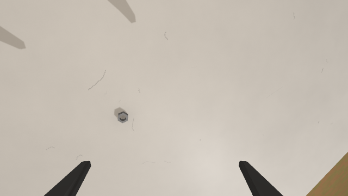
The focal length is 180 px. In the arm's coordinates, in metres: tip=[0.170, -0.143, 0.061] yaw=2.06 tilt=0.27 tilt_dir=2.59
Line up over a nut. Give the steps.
Nut: at (123, 120)
Spot straight below the gripper: (148, 115)
Error right in the image ≈ -0.026 m
Error up in the image ≈ -0.003 m
Image right, in the arm's axes = (cos(yaw), sin(yaw)) = (cos(2.06), sin(2.06)) = (-0.470, 0.883)
Image up, in the arm's axes = (-sin(yaw), cos(yaw)) = (-0.883, -0.470)
Move = error right × image right + error up × image up = -0.026 × (-0.470, 0.883) + (-0.003) × (-0.883, -0.470) = (0.015, -0.022) m
Goal = tip + move = (0.170, -0.143) + (0.015, -0.022) = (0.185, -0.165) m
Distance to move = √(0.015² + (-0.022)²) = 0.027 m
Lined up before moving (within 0.02 m)? 0.027 ≥ 0.02, so no
